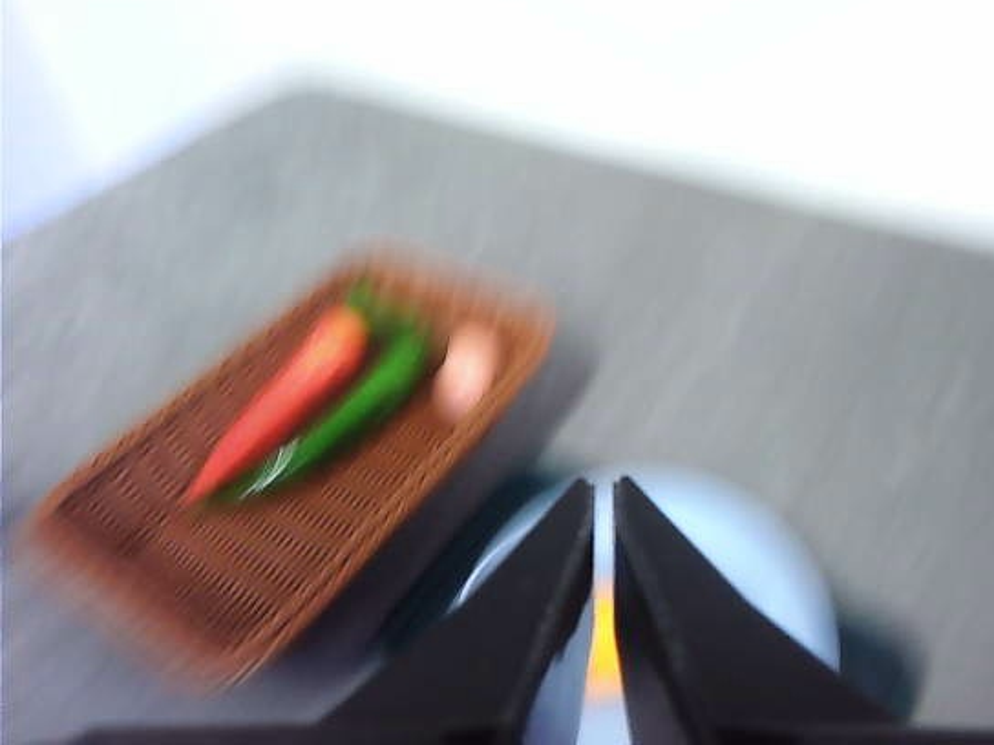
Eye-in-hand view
How far does the brown wicker basket at 212,588 extend at its longest (inches)? Roughly is fine. 12
